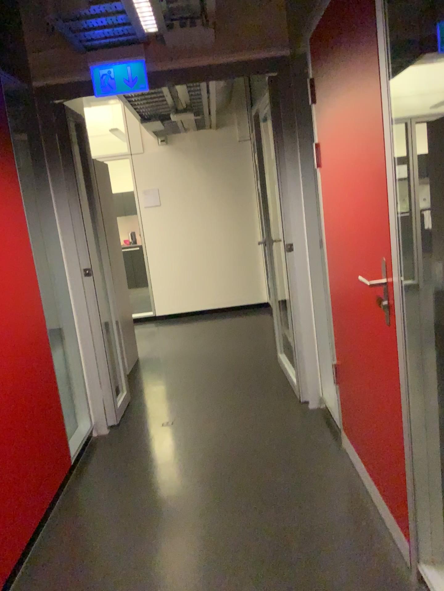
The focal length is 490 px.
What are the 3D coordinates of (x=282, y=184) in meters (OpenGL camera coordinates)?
(0.39, 0.66, -3.11)

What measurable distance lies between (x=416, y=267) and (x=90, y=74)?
7.38 ft

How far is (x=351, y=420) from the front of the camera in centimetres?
228

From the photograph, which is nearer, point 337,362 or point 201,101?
point 337,362

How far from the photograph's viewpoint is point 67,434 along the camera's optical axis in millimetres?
2938

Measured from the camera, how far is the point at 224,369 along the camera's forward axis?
4.21m

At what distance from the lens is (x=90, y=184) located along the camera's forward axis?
343 cm

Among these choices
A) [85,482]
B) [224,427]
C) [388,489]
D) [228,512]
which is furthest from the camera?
[224,427]

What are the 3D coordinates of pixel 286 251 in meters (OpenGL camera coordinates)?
(0.43, 0.24, -3.21)

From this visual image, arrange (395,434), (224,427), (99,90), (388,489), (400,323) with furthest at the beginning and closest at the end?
(224,427) > (99,90) > (388,489) > (395,434) > (400,323)

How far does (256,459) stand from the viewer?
8.73 feet

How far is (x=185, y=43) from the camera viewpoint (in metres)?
2.73

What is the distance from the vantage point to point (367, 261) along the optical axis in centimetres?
181

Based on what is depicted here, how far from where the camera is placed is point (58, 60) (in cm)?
285

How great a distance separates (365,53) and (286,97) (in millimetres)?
1432

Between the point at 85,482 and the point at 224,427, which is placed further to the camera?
the point at 224,427

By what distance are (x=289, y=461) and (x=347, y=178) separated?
151 centimetres

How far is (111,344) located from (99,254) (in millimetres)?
673

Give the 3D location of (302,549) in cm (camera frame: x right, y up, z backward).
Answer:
(32, -102, -193)

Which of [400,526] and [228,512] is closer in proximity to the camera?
[400,526]

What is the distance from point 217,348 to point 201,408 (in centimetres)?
144

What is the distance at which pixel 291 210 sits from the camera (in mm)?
3084

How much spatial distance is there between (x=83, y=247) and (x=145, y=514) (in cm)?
170
